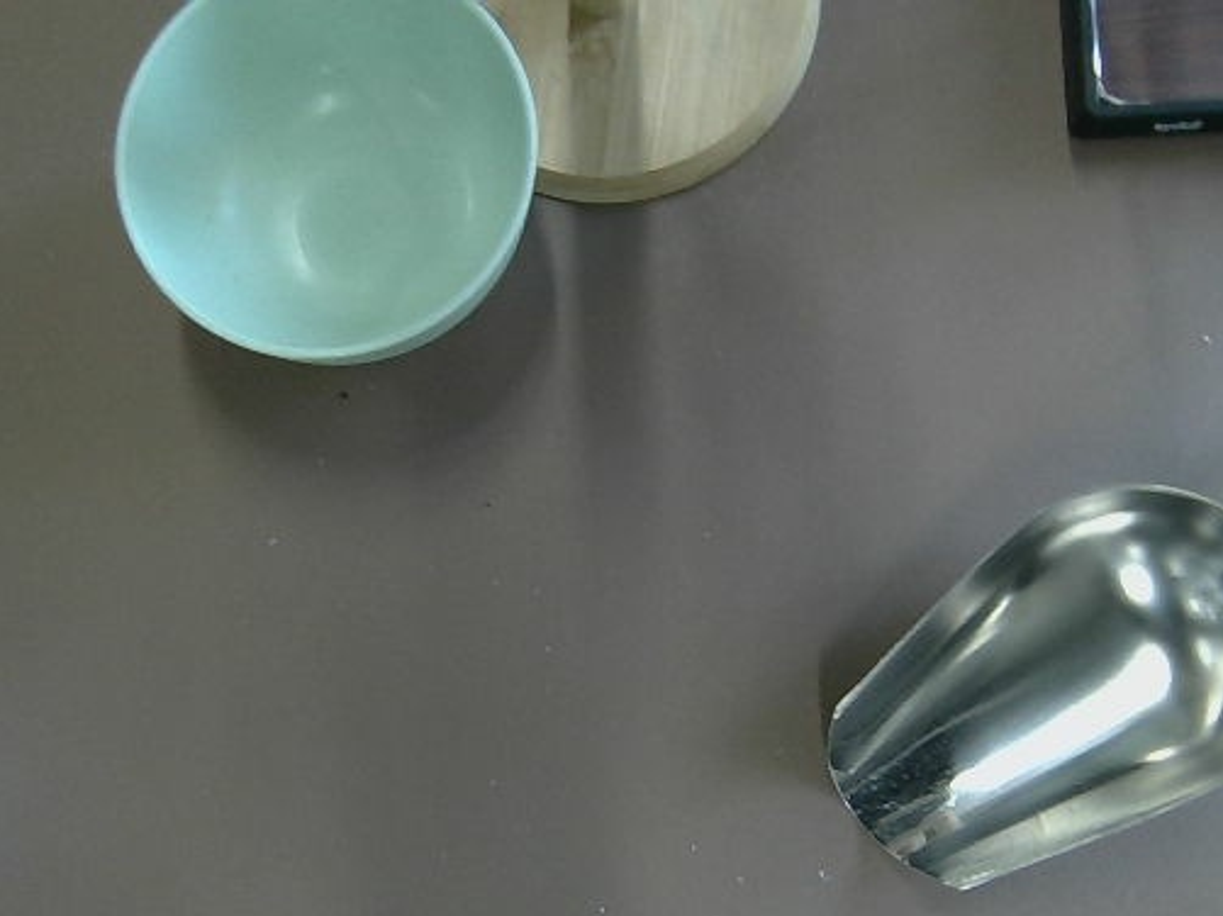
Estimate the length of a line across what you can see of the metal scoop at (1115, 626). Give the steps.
Actual span ≈ 9.8 cm
Edge pixels: (1067, 503), (1184, 800)
Span in the image = sqrt((1184 - 1067)^2 + (800 - 503)^2) = 319 px
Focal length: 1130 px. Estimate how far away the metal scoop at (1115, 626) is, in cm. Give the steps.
Depth = focal length * actual span / span in the image = 1130 * 9.8 / 319 = 34.7 cm
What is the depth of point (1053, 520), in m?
0.349
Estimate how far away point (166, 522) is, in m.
0.400
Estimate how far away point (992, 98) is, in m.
0.394
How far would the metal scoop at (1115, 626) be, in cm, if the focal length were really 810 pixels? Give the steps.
Depth = focal length * actual span / span in the image = 810 * 9.8 / 319 = 24.9 cm
